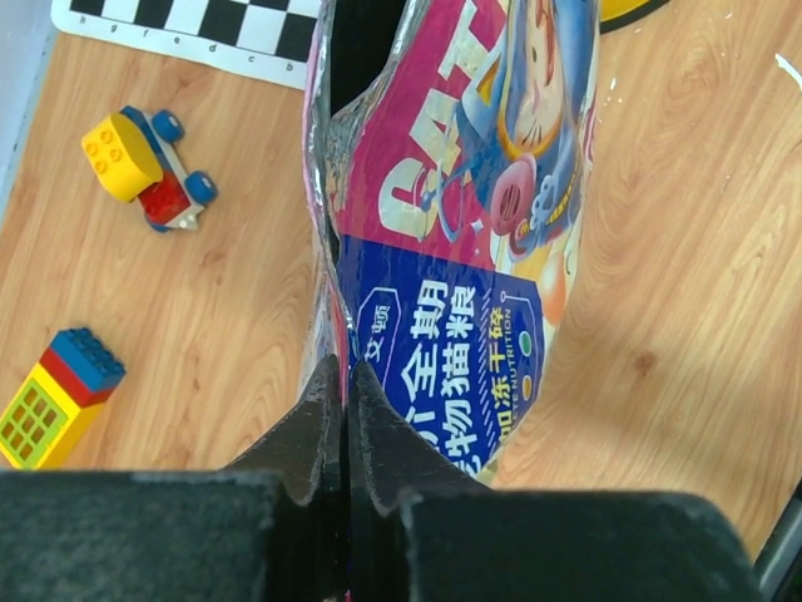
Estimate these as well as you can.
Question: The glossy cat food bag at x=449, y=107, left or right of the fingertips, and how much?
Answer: Compared with the fingertips, the glossy cat food bag sits off to the side by 29 millimetres to the right.

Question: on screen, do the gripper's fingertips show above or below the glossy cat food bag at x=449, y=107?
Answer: The gripper's fingertips appear below the glossy cat food bag at x=449, y=107 in the photo.

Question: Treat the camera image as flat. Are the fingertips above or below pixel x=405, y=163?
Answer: The fingertips appear below pixel x=405, y=163 in the camera image.

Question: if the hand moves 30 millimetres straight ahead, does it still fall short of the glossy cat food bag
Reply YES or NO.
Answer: YES

